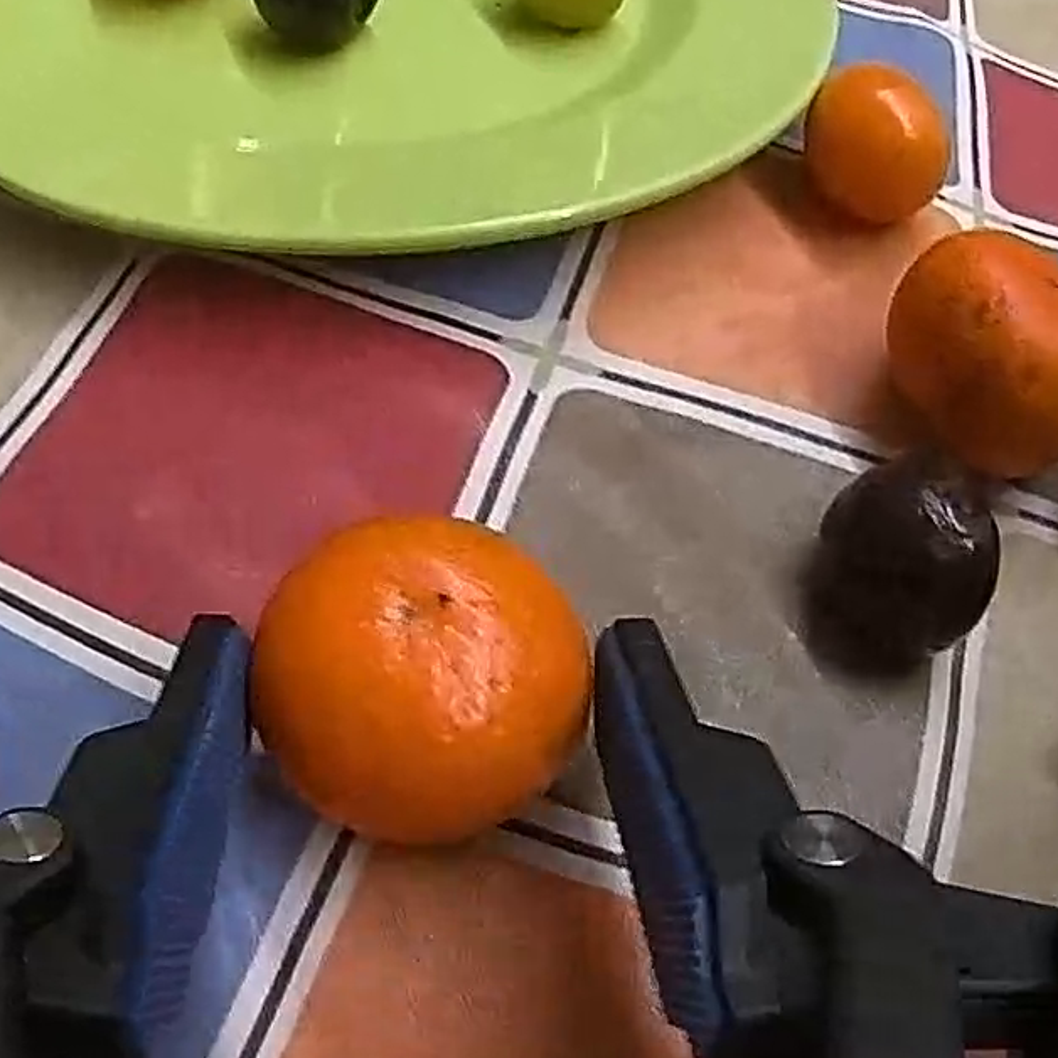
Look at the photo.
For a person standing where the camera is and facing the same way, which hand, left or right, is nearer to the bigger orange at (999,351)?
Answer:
Right
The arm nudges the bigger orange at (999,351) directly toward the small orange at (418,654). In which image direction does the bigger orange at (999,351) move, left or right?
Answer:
Left
